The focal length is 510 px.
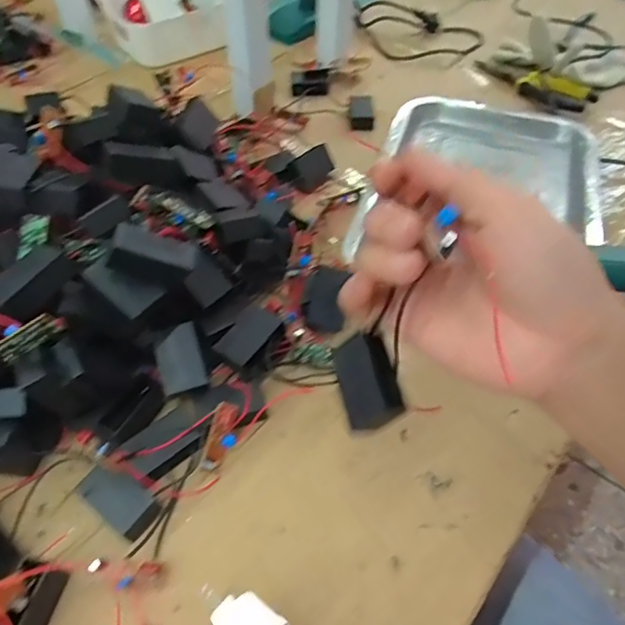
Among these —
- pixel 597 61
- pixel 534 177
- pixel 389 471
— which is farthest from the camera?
pixel 597 61

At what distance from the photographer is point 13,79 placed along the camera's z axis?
0.67m

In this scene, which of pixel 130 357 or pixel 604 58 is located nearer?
pixel 130 357

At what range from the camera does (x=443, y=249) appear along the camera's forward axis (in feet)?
0.68

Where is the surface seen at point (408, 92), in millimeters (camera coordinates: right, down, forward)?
(131, -300, 699)

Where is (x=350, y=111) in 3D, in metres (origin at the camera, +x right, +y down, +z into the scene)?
(0.045, -0.239, 0.609)

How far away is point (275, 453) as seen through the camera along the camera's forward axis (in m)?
0.35

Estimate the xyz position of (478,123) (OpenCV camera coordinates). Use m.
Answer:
(0.189, -0.214, 0.585)

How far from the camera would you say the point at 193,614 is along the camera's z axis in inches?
11.55

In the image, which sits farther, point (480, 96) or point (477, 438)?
point (480, 96)

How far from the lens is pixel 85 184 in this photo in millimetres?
350

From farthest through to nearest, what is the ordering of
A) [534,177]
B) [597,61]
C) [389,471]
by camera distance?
1. [597,61]
2. [534,177]
3. [389,471]

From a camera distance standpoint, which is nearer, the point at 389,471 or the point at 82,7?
the point at 389,471

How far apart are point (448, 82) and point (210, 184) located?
16.94 inches

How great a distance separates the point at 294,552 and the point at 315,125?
45.4 cm

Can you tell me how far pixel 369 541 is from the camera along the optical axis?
1.026 feet

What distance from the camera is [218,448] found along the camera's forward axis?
0.34 m

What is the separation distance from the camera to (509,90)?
2.166 ft

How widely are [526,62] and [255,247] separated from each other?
0.51 metres

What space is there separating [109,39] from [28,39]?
10.6cm

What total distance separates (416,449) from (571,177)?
349 mm

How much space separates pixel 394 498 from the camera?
1.078 feet

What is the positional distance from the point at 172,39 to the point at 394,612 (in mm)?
686
